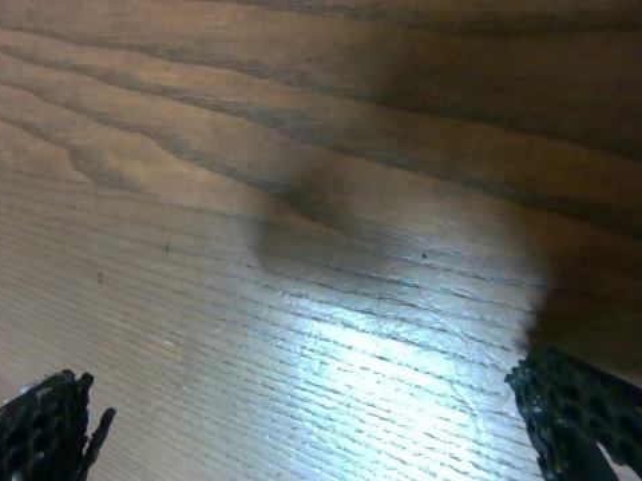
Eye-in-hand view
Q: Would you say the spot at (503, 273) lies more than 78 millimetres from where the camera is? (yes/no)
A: yes
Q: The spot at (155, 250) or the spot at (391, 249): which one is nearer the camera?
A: spot at (391, 249)
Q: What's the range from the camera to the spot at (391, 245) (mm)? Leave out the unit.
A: 114
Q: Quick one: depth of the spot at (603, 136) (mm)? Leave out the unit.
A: 93
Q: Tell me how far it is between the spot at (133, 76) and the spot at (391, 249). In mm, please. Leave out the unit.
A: 99
